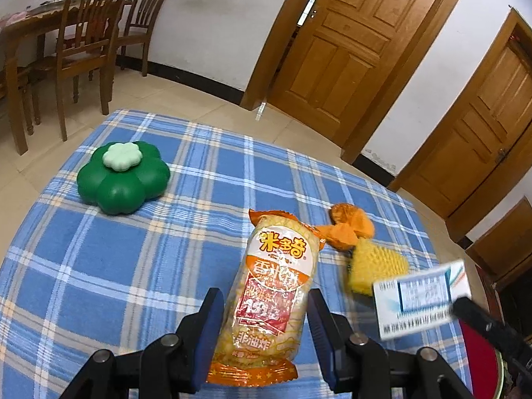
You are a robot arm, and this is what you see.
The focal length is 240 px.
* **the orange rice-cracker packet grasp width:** 3.9 cm
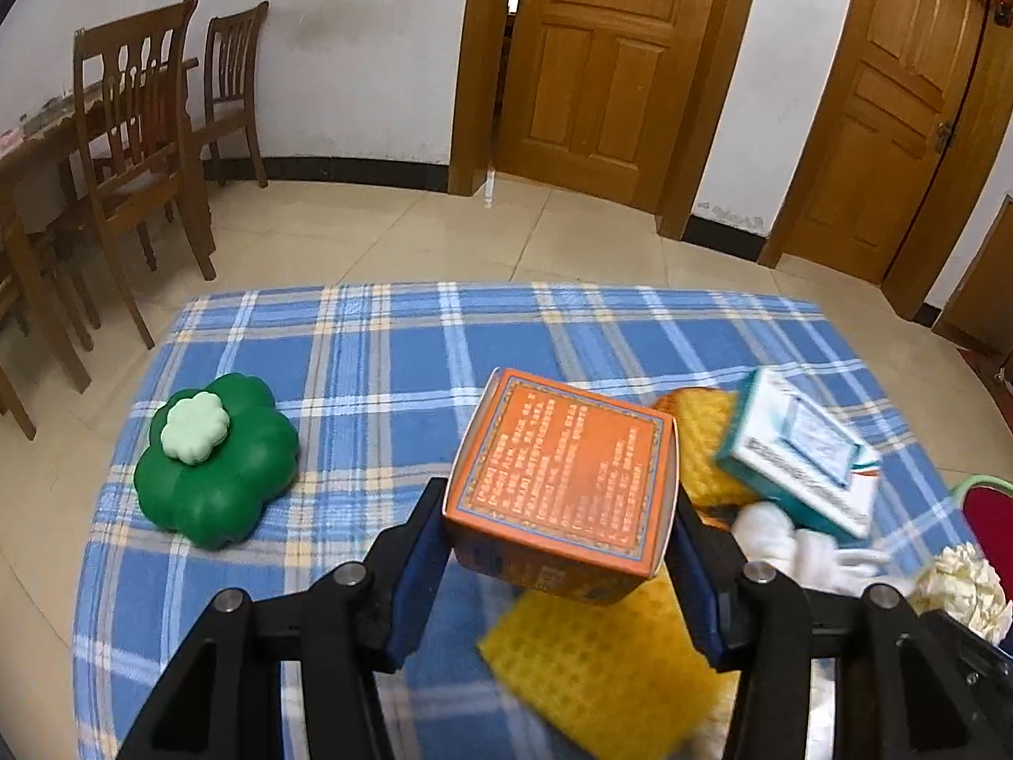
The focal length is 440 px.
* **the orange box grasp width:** 5.1 cm
